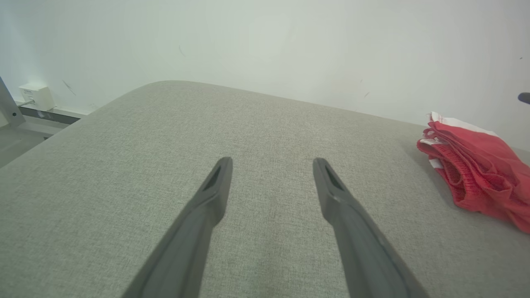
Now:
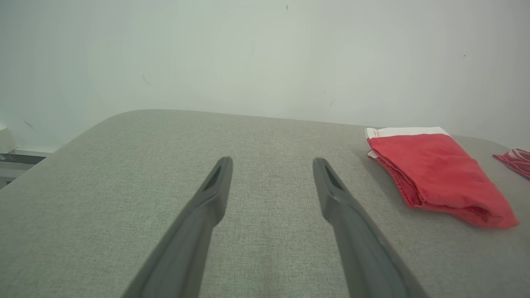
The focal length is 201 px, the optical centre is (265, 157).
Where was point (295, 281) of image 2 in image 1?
[329, 267]
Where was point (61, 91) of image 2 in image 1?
[99, 56]
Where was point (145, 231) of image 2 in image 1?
[181, 196]
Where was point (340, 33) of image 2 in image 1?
[390, 18]
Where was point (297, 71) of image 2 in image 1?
[337, 56]
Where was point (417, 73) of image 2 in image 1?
[468, 71]
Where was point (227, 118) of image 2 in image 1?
[261, 97]
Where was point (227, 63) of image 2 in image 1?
[264, 40]
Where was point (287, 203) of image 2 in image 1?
hidden
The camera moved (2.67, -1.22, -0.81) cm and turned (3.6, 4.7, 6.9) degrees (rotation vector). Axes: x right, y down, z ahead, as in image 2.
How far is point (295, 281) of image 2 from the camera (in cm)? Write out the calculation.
Same point in image 1: (329, 267)
Lens distortion: small
Without the rotation = (329, 267) rotated by (-3.6, -4.7, -6.9) degrees = (327, 273)
Shift in x = 327 - 295 = 32 px
Pixels from centre = 327 - 265 = 62 px
Depth = (focal length · move right - pixels from centre · move ahead) / shift = (201 · 2.67 - 62 · (-0.81)) / 32 = (536.67 - (-50.22)) / 32 = 586.89 / 32 = 18.3 cm
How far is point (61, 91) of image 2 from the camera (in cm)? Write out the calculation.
Same point in image 1: (99, 56)
Lens distortion: too large to triangulate
Depth ≈ 60.8 cm
